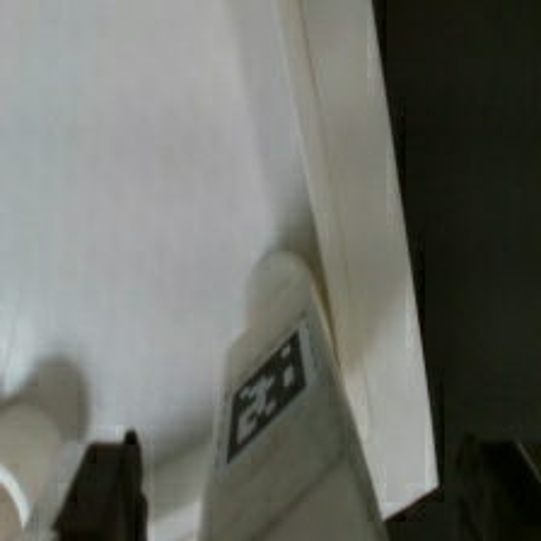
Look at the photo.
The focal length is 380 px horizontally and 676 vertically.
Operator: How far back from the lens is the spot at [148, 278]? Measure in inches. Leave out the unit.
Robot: 6.0
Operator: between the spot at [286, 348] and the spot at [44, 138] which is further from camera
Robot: spot at [44, 138]
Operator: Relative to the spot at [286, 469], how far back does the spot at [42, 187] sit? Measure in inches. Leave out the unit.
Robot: 2.9
